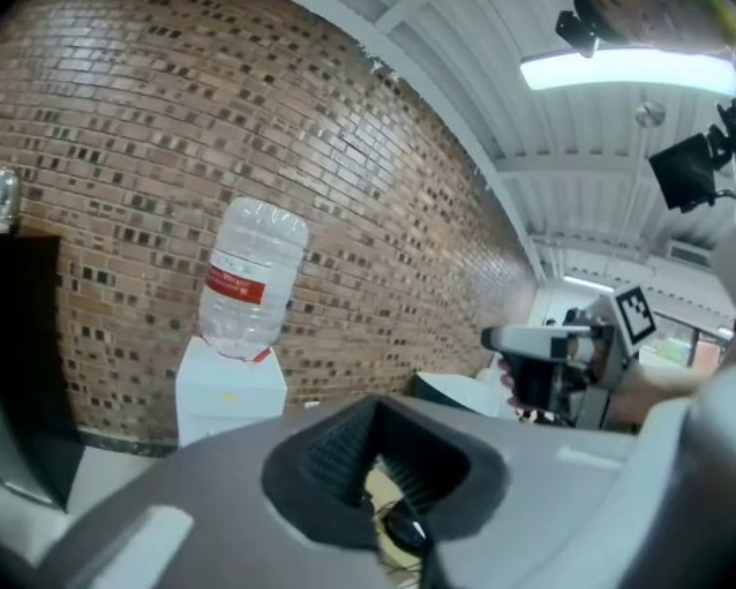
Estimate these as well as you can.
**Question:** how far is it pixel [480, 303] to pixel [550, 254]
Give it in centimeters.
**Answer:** Roughly 207 cm.

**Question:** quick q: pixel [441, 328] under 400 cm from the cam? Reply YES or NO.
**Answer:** YES.

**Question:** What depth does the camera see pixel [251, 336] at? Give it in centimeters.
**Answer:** Roughly 51 cm.

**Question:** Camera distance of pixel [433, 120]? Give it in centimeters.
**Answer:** Roughly 108 cm.

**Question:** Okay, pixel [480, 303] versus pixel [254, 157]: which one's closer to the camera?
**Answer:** Pixel [254, 157].

